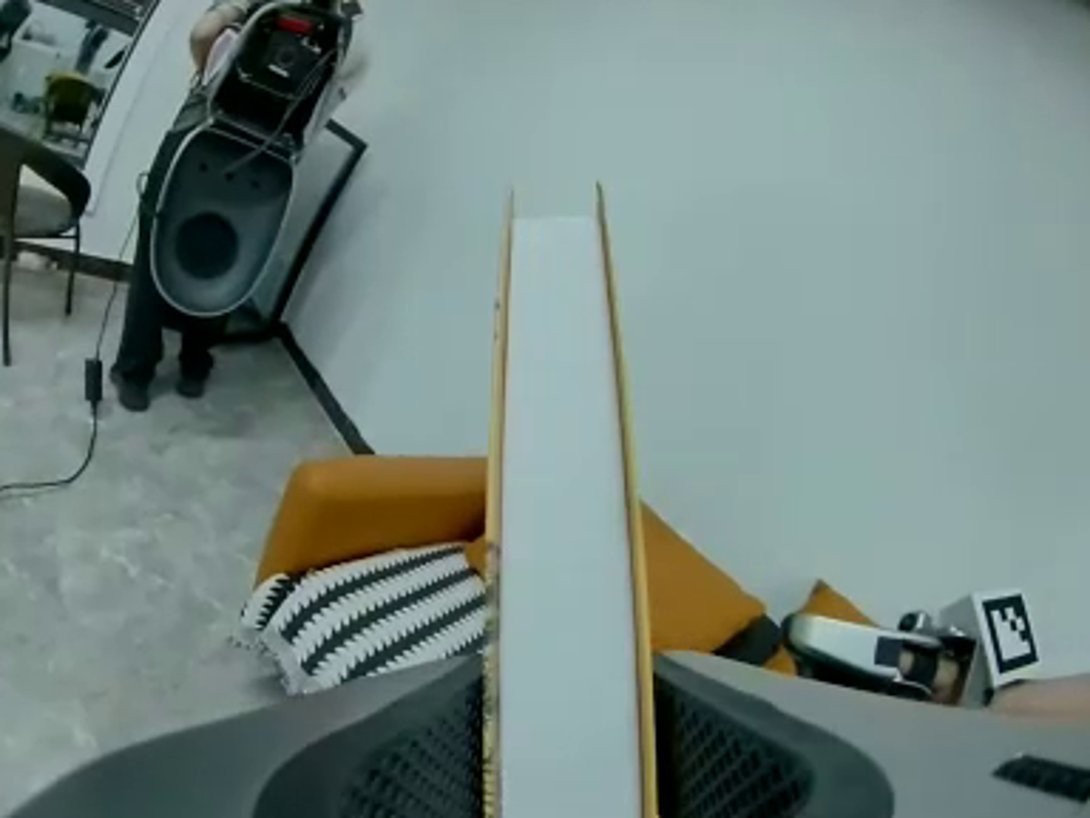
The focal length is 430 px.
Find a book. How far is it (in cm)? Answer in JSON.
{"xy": [566, 660], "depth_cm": 7.9}
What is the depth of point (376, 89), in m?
1.585
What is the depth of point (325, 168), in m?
1.512
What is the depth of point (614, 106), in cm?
111.6
